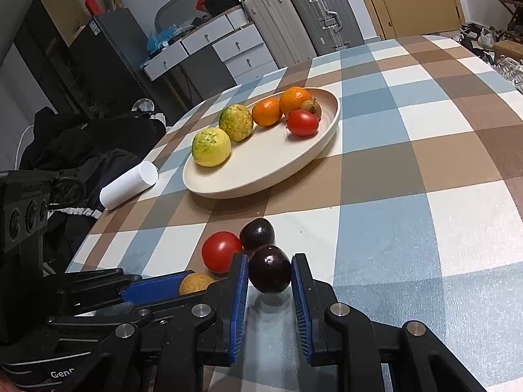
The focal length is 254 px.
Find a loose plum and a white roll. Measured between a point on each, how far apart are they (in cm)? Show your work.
Loose plum: at (256, 234), depth ≈ 18.0 cm
White roll: at (128, 183), depth ≈ 39.5 cm
Offset across the image ≈ 24.0 cm
Depth offset = 39.5 - 18.0 = 21.5 cm
Total distance = √(offset across the image² + depth offset²) = √(24.0² + 21.5²) = 32.2 cm
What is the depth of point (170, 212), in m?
0.313
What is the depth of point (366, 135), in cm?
24.0
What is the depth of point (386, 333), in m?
0.068
